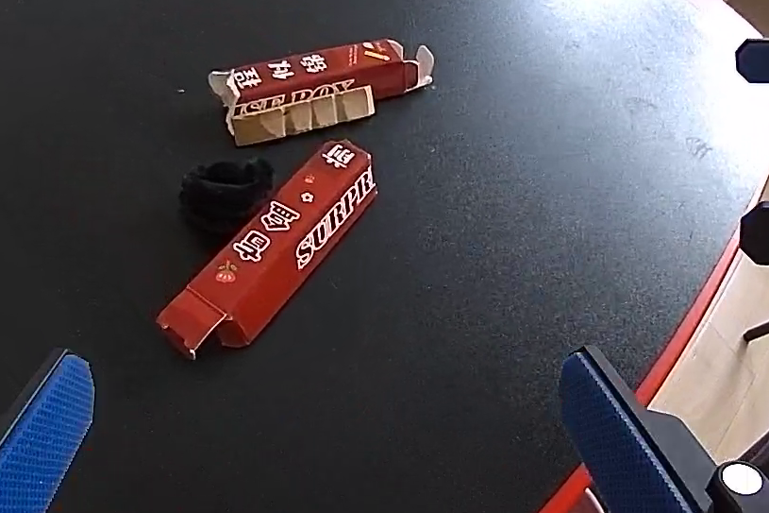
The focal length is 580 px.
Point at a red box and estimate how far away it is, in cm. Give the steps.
Position in the image: (275, 256)
Edge pixels: (245, 225), (305, 282)
Size in pixels = sqrt((305 - 245)**2 + (282 - 225)**2) = 83 px
Real size ~ 2.7 cm
Depth = focal length * real size / size in pixels = 580 * 2.7 / 83 = 18.9 cm
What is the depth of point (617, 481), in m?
0.079
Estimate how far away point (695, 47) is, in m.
0.315
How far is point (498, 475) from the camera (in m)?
0.164
